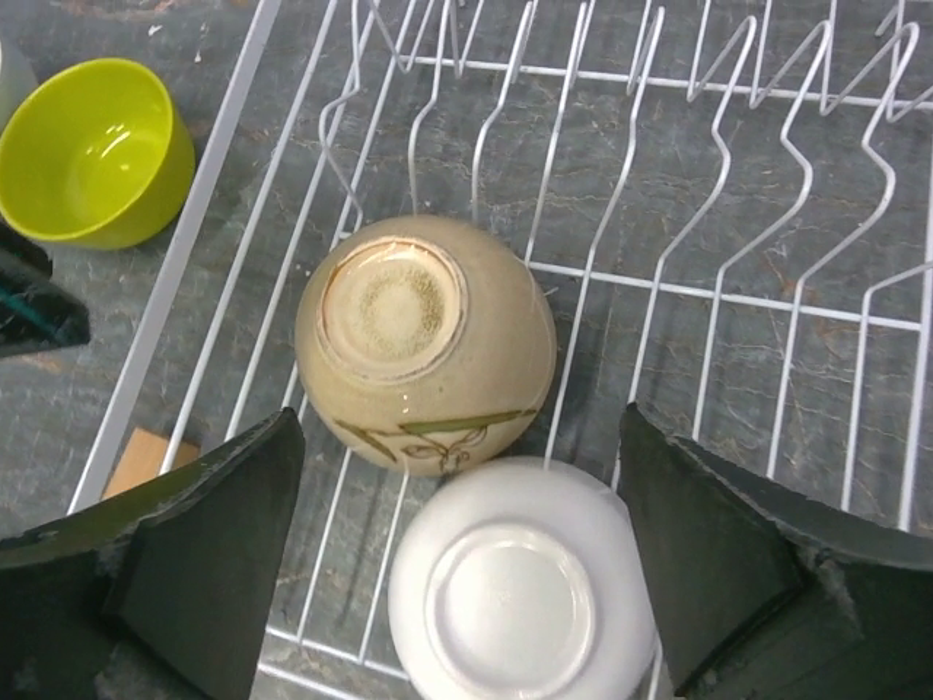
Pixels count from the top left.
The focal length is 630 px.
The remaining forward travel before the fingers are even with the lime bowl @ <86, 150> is 26.0 cm.
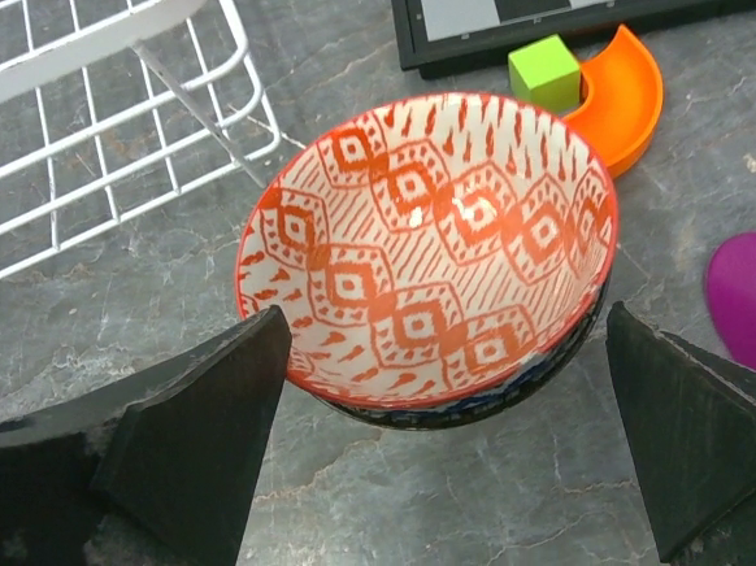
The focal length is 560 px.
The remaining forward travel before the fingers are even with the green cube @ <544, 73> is 13.9 cm.
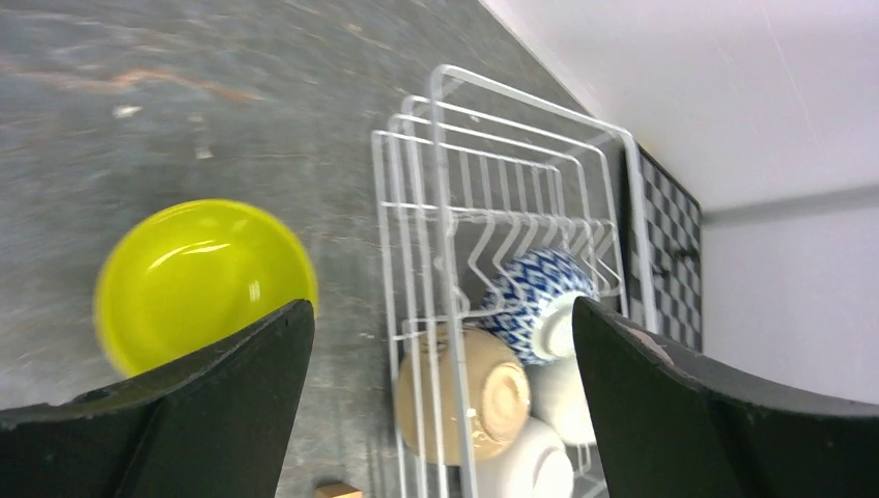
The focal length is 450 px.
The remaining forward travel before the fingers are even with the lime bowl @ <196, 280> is 8.3 cm.
